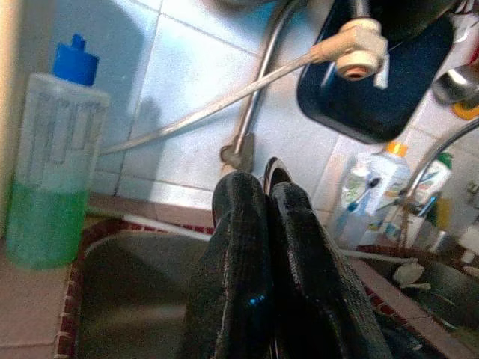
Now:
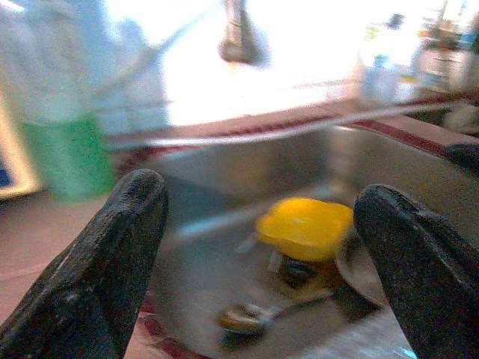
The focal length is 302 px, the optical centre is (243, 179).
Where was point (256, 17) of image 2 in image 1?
[262, 136]
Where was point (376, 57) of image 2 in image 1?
[350, 203]
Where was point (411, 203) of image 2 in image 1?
on the gripper
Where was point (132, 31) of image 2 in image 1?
[152, 113]
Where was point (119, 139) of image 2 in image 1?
[97, 201]
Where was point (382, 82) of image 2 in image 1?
[351, 226]
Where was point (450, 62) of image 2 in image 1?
[408, 222]
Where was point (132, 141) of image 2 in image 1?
[109, 208]
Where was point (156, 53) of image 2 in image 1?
[164, 136]
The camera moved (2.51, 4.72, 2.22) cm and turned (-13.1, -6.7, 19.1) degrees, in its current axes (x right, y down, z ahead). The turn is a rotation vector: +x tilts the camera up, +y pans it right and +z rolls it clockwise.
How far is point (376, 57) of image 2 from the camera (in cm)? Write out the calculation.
In image 1: (350, 203)
Lens distortion: small
Corrected for the turn = (350, 203) rotated by (13.1, 6.7, -19.1) degrees = (384, 89)
Shift in y = 89 - 57 = 32 px
Pixels from centre = 89 - 179 = -90 px
Depth = (focal length · move down - pixels from centre · move ahead) / shift = (302 · 4.72 - (-90) · 2.22) / 32 = (1425.44 - (-199.8)) / 32 = 1625.24 / 32 = 50.8 cm
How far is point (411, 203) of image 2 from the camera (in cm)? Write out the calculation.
In image 1: it moves with the camera, so can't triangulate
Depth by eye ≈ 8.4 cm
